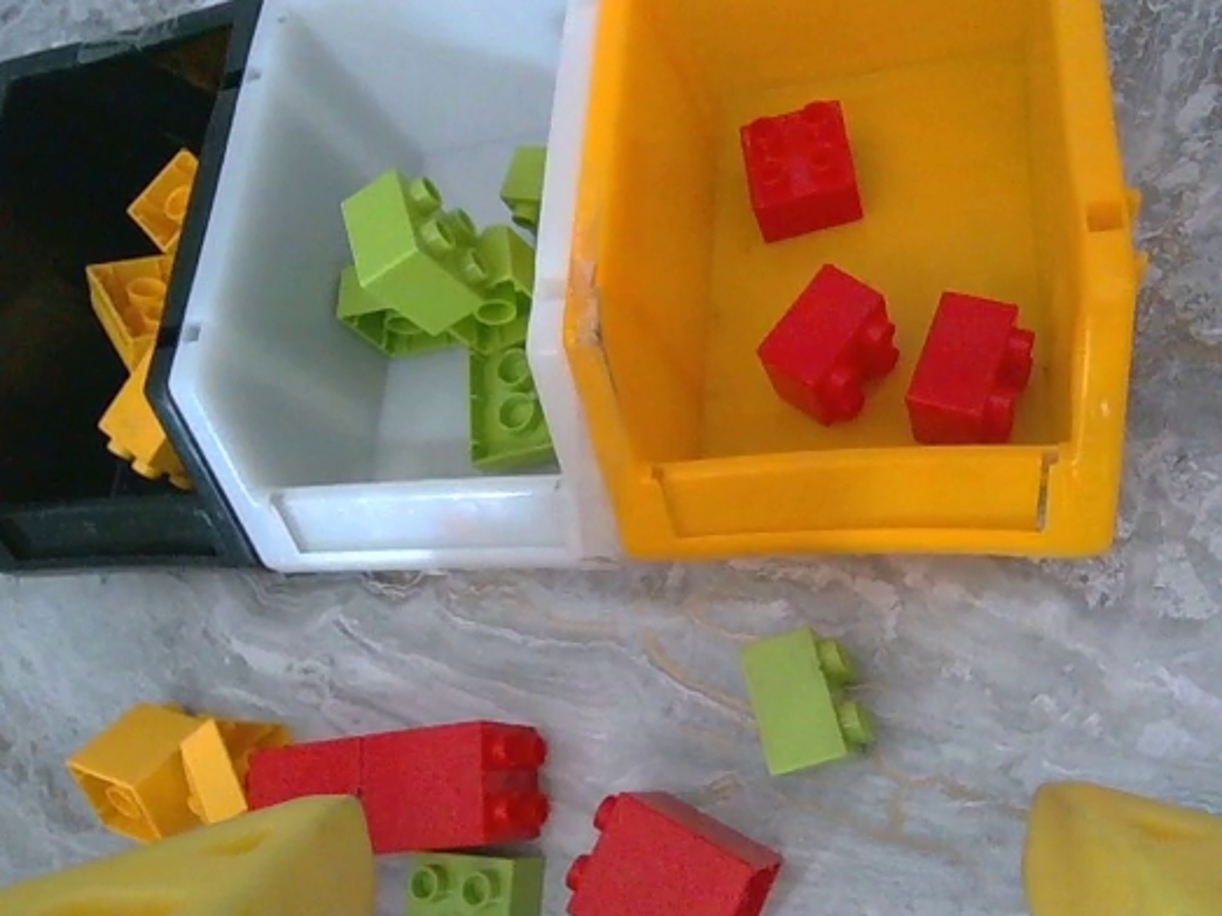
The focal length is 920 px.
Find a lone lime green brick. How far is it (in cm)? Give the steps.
Position in the image: (802, 699)
Opposite edges: (787, 631), (823, 762)
Size in pixels = sqrt((823 - 787)^2 + (762 - 631)^2) = 136 px
Real size: about 3.2 cm
Depth = focal length * real size / size in pixels = 920 * 3.2 / 136 = 21.6 cm
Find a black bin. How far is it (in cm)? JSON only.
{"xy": [31, 540], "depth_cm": 31.0}
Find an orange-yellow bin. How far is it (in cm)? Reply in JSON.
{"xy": [849, 501], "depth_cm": 22.0}
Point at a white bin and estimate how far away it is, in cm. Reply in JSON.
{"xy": [417, 526], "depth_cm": 26.0}
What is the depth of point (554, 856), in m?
0.259
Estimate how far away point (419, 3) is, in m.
0.280
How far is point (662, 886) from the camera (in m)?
0.216
